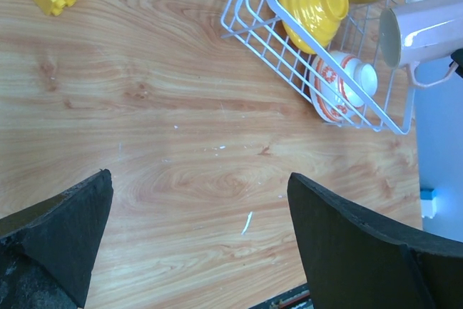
what's the forward distance to the pinkish cup from the fingertips along the gripper's axis About 0.262 m.
The pinkish cup is to the right of the end effector, true? Answer yes or no. Yes.
